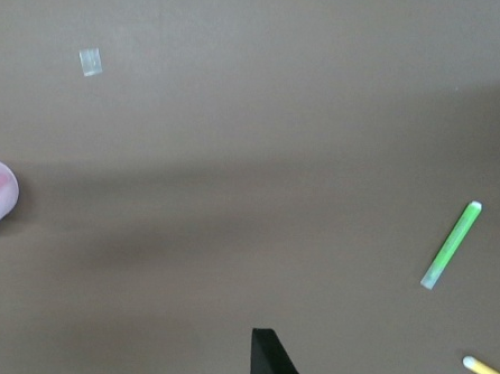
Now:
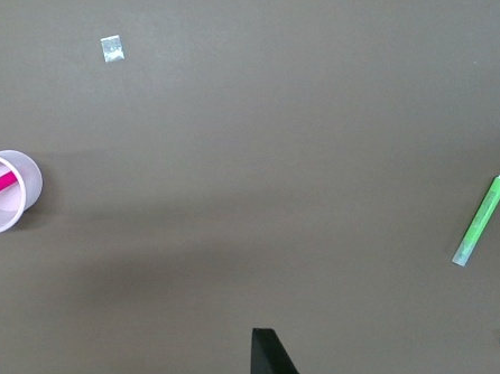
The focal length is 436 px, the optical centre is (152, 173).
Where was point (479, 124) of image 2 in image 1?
[456, 151]
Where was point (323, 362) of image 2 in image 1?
hidden
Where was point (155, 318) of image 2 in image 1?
[126, 325]
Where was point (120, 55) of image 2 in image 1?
[99, 68]
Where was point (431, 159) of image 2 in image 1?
[406, 183]
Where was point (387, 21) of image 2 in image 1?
[370, 44]
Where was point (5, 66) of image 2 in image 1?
out of view
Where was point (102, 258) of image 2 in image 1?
[76, 266]
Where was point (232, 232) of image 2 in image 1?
[205, 246]
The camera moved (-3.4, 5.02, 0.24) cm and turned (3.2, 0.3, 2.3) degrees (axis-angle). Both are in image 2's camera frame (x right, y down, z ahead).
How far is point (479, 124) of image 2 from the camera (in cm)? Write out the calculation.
Same point in image 1: (456, 151)
Lens distortion: small
Corrected for the turn = (456, 151) rotated by (-3.2, -0.3, -2.3) degrees = (451, 163)
Disparity in y = 163 - 124 = 39 px
Pixels from centre = 163 - 173 = -10 px
Depth = (focal length * move down - pixels from centre * move ahead) / disparity = (436 * 5.02 - (-10) * 0.24) / 39 = (2188.72 - (-2.4)) / 39 = 2191.12 / 39 = 56.2 cm
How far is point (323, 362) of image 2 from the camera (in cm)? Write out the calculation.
Same point in image 1: hidden, so can't triangulate
Depth ≈ 60.6 cm
